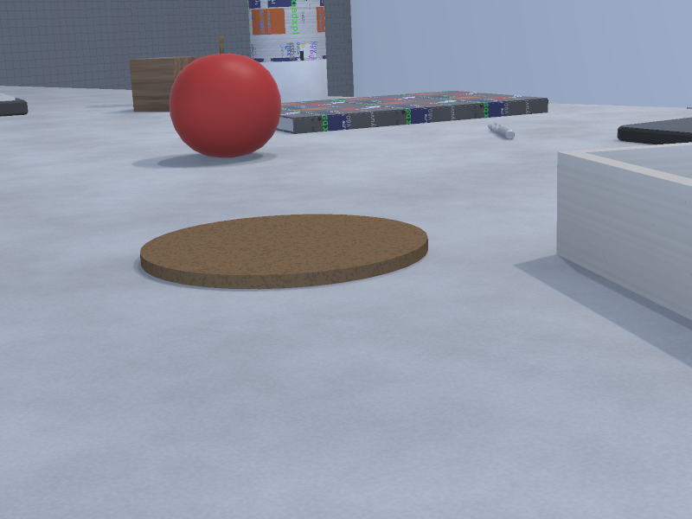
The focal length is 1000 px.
Input: The book at pixel (402, 110) vs the coaster at pixel (284, 251): how much deeper into the scene is the first? Report lengths in mm. Digits only.
Output: 415
Input: The spot at (336, 12) vs the spot at (212, 69): how much deeper into the scene is the first? Report lengths in mm. Digits only.
Output: 4814
Input: The spot at (294, 97) vs the spot at (439, 385): how much deeper into the scene is the first? Report lengths in mm. Digits only.
Output: 792
Input: The spot at (592, 96) vs the spot at (542, 453): how much deeper into the scene is the first? Report lengths in mm. Digits only.
Output: 4350
Input: Could you estimate how far the spot at (121, 156) is from the camera? Report lengths in mm. Digits only.
Output: 600
Input: Say how far the book at pixel (402, 110) is from the coaster at pixel (284, 251). Report lengths in mm. Digits only.
Output: 432
